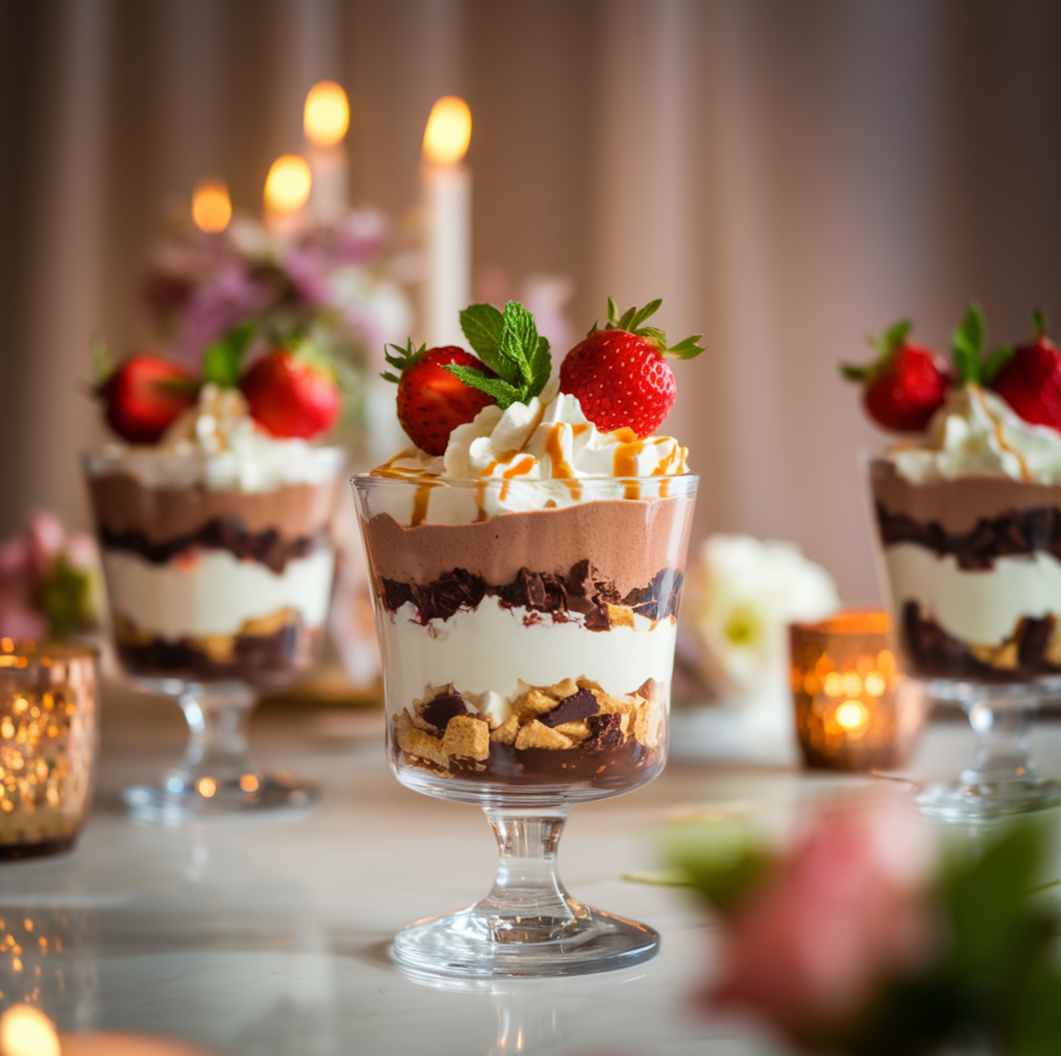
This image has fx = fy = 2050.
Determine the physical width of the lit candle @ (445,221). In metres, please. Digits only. 0.018
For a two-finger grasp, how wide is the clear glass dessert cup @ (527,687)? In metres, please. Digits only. 0.072
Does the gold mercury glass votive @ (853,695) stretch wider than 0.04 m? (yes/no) yes
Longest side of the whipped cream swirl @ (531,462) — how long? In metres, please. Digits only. 0.080
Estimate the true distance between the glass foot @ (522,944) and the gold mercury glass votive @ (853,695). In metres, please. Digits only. 0.231
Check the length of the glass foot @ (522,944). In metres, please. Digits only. 0.070
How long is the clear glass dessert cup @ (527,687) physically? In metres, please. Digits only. 0.126
